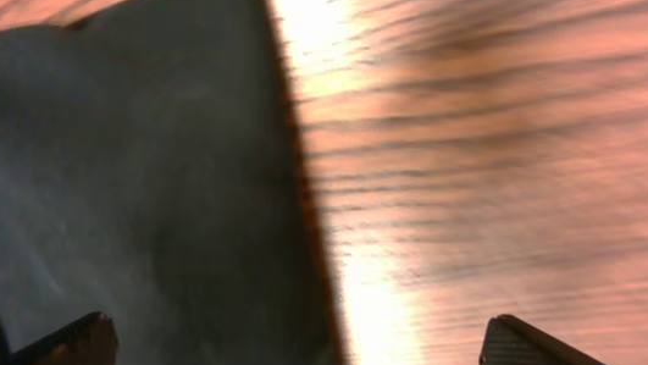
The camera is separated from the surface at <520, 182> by 126 mm.
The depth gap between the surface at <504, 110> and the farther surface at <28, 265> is 47 mm.
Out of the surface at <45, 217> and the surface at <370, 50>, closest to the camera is the surface at <370, 50>.
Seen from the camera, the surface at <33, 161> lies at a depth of 144 mm.
